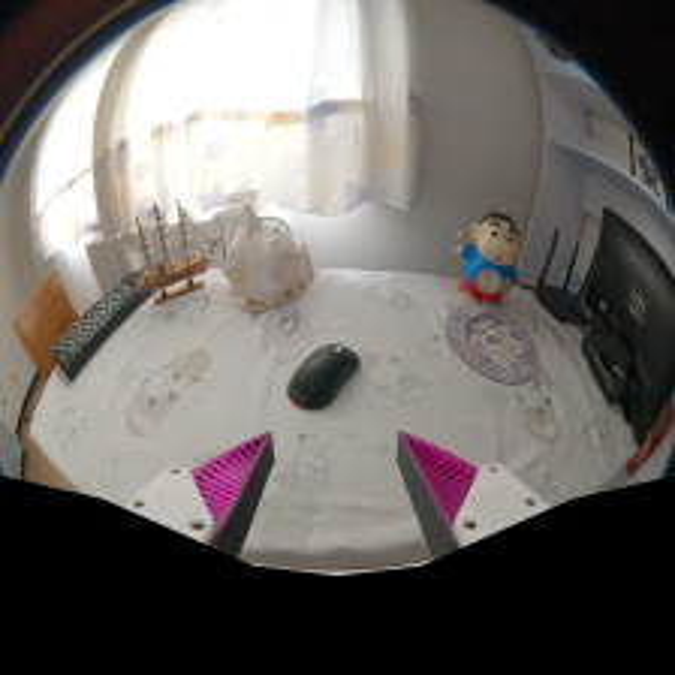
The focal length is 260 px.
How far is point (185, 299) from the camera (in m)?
0.522
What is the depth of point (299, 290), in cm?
55.4
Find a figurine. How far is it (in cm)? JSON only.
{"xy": [489, 272], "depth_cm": 50.8}
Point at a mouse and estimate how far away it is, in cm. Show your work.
Position in the image: (320, 378)
Edges: (305, 360), (335, 389)
Apparent size = sqrt((335 - 305)**2 + (389 - 360)**2) = 42 px
Actual size ~ 6.1 cm
Depth = focal length * actual size / apparent size = 260 * 6.1 / 42 = 37.8 cm
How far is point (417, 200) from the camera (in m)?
0.721
